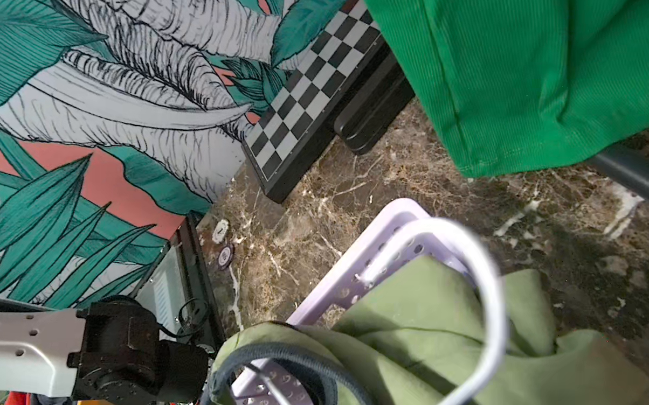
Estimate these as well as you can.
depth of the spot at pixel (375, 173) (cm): 40
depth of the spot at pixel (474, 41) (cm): 20
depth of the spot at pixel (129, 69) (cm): 55
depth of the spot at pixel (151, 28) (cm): 53
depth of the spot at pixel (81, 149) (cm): 57
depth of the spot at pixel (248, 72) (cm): 61
